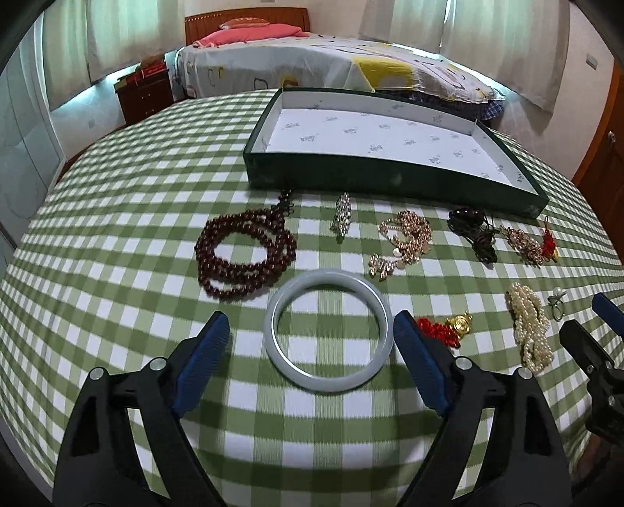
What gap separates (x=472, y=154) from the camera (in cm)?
26.9

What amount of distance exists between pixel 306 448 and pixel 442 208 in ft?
0.68

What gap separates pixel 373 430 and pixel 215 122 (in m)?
0.38

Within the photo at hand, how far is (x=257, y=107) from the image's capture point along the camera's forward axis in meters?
0.32

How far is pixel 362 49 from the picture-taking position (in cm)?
61.6

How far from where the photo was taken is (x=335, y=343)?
0.12 m

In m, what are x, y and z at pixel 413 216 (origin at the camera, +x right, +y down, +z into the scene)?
(0.080, -0.028, 0.177)

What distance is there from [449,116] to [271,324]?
39.9 centimetres

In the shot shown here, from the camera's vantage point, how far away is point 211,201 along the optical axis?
185 mm

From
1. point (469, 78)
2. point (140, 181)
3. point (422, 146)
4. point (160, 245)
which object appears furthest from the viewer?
point (469, 78)

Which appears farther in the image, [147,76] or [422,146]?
[147,76]

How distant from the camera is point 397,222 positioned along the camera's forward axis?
17.6 centimetres

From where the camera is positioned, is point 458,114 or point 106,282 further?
point 458,114

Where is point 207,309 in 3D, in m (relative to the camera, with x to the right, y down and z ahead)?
(-0.061, 0.034, 0.129)

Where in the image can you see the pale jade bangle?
(327, 329)

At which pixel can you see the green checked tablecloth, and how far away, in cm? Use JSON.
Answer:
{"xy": [117, 218], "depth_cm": 17.1}

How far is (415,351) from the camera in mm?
82

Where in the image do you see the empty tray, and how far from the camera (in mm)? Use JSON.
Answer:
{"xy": [390, 176], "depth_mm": 176}

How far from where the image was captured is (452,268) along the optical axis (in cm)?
15.2

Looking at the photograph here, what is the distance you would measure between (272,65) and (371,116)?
51.6 centimetres
